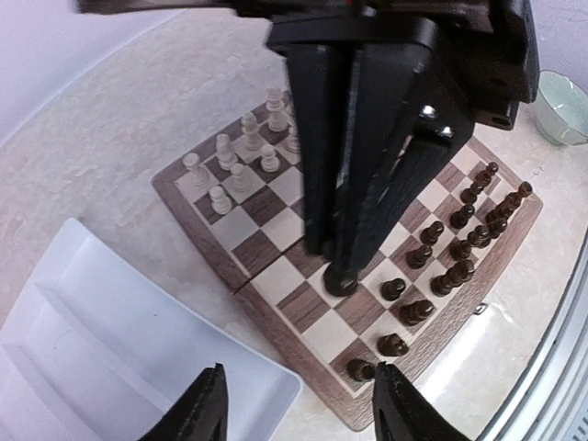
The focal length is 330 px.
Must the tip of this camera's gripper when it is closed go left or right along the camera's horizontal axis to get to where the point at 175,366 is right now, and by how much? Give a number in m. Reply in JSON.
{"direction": "left", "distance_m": 0.103}

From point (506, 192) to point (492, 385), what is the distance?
185 mm

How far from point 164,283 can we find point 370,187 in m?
0.239

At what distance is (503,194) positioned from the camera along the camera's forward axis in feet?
0.905

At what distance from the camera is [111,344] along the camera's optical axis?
0.823ft

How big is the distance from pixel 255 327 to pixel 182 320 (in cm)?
6.5

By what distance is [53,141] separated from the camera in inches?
14.35

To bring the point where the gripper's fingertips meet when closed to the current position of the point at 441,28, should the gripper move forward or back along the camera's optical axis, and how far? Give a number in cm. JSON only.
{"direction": "back", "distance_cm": 1.7}

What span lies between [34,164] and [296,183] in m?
0.375

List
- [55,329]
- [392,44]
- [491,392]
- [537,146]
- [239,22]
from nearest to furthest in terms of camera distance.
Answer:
[392,44] < [491,392] < [55,329] < [537,146] < [239,22]

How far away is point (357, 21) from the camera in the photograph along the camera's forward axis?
0.279 feet

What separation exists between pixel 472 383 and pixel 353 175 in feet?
0.799

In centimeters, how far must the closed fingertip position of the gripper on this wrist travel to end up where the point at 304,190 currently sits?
6.4

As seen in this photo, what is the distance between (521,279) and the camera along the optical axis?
0.865ft

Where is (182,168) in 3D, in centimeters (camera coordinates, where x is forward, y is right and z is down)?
(29.9, -10.9, -5.0)

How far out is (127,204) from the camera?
0.313m

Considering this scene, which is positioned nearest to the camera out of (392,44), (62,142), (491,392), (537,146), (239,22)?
(392,44)

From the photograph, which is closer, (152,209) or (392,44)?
(392,44)

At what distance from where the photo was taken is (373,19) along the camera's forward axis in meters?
0.081

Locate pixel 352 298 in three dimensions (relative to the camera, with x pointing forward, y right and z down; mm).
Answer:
(242, 44, 59)

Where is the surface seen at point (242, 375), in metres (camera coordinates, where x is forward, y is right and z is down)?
(0.240, -0.043, 0.125)

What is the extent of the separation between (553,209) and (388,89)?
350 millimetres

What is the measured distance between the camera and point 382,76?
81 mm

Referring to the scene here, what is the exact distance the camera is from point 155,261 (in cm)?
28.5

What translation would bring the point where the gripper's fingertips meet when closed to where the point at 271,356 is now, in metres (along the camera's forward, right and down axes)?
(0.153, -0.020, 0.060)

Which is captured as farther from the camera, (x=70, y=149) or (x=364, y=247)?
(x=70, y=149)
